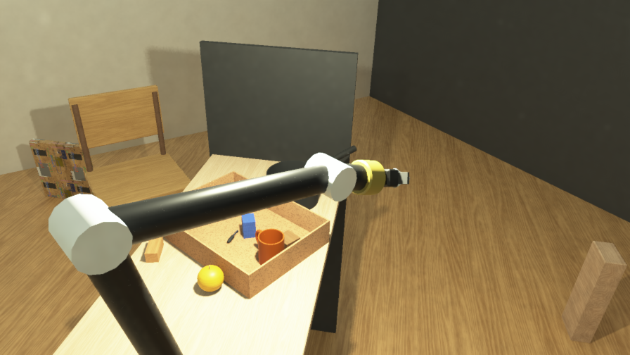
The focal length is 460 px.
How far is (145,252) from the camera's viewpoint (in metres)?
1.199

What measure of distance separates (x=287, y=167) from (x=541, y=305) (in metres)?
1.588

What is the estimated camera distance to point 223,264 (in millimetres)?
1134

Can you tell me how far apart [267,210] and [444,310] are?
1.251 m

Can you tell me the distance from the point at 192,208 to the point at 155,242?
0.738 meters

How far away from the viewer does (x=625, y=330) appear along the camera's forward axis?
2.179m

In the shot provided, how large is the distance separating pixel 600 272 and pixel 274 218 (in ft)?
4.683

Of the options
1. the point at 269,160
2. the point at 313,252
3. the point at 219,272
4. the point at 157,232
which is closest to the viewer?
the point at 157,232

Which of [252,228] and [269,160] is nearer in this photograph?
[252,228]

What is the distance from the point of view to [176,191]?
7.437 feet

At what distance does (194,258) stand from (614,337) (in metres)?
1.999

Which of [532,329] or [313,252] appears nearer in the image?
[313,252]

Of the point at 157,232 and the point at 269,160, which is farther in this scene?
the point at 269,160

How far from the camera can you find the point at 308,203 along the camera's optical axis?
1.428m

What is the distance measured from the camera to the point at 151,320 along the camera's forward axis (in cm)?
57.6

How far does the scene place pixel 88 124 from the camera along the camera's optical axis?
7.497 feet

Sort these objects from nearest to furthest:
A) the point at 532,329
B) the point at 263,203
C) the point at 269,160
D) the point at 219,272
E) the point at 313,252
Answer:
the point at 263,203 → the point at 219,272 → the point at 313,252 → the point at 269,160 → the point at 532,329

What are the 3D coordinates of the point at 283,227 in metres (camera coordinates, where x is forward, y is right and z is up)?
(1.359, -0.094, -0.145)

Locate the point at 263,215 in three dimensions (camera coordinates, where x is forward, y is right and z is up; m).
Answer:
(1.409, -0.157, -0.114)

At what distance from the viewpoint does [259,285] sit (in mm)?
1121

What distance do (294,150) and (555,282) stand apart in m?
1.681

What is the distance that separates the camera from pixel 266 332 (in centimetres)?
102.3

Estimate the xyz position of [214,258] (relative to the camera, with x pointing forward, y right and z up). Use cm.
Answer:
(115.0, -24.9, -20.0)
